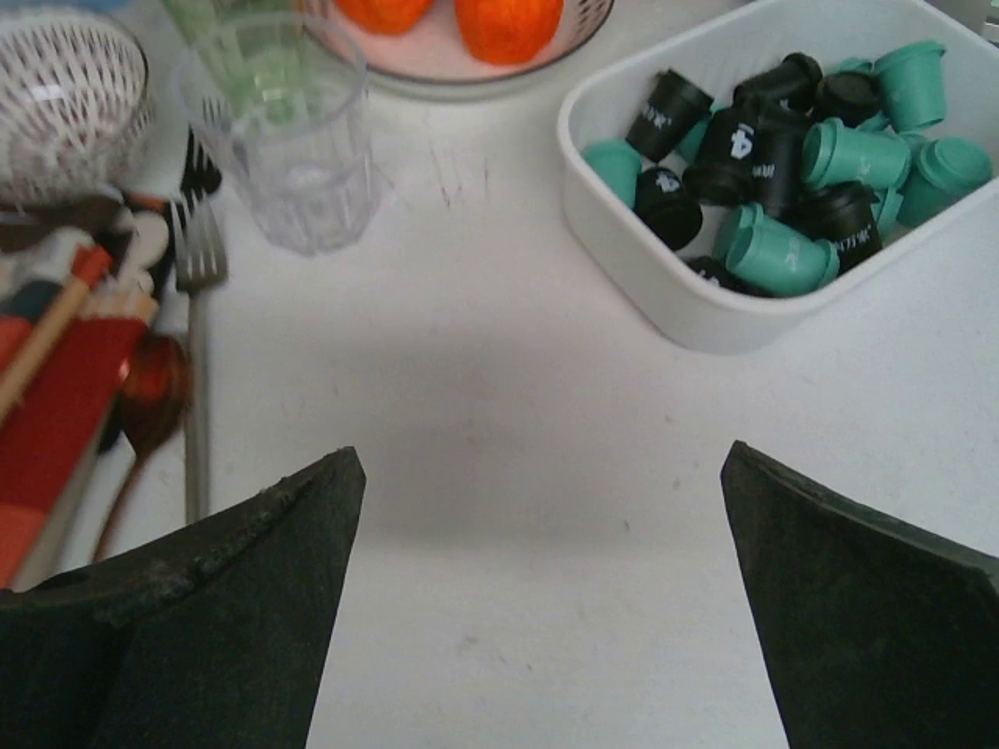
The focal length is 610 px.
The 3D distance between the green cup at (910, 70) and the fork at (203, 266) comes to 40cm.
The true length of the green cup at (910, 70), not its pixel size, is 4cm.
